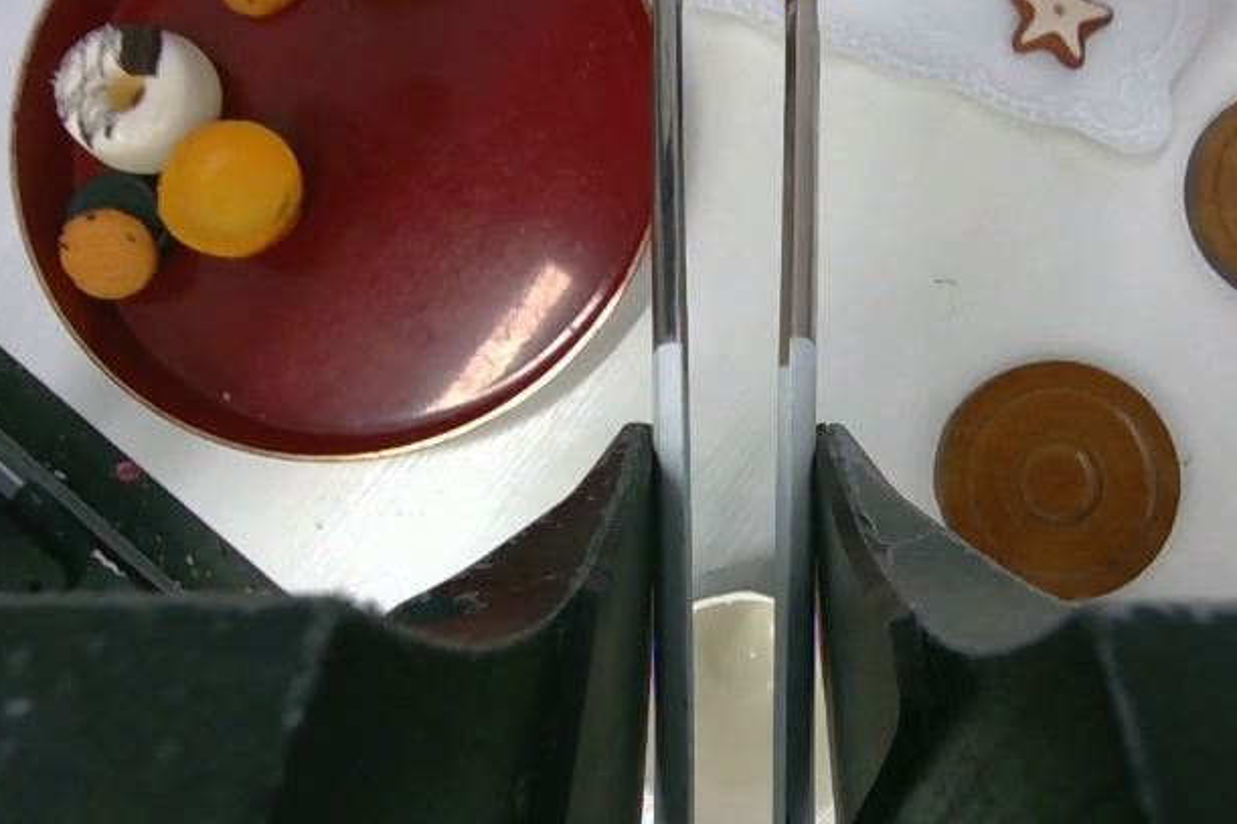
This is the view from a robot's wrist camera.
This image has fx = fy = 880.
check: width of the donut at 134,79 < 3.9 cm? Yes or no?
no
